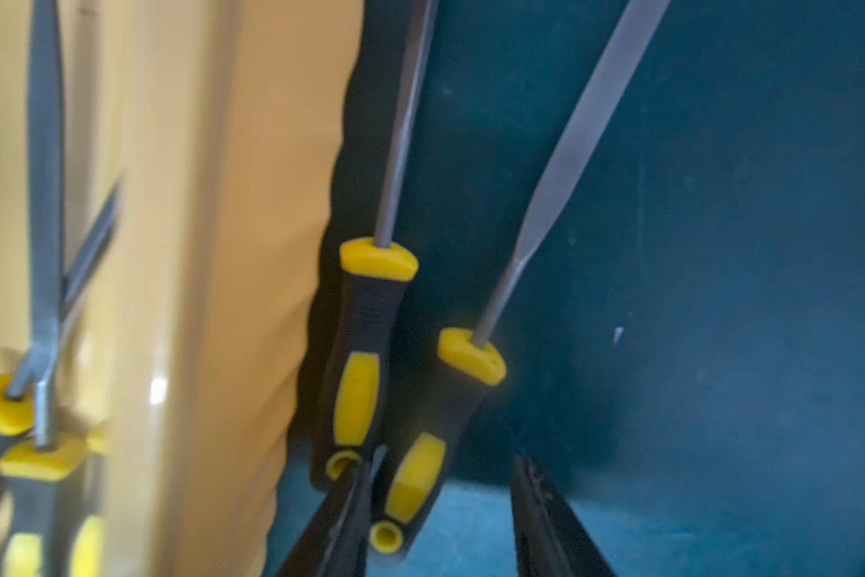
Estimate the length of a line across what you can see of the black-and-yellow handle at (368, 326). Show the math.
Real size ≈ 4.8 cm
Opposite edges: (348, 463), (380, 248)
Apparent size = √((380 - 348)² + (463 - 248)²) = 217 px
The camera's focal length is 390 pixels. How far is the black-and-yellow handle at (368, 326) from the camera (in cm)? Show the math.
Depth = focal length × real size / apparent size = 390 × 4.8 / 217 = 8.6 cm
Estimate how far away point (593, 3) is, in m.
0.088
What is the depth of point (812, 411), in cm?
9.8
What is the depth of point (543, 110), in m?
0.092
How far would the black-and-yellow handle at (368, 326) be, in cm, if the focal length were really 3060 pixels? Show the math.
Depth = focal length × real size / apparent size = 3060 × 4.8 / 217 = 67.7 cm
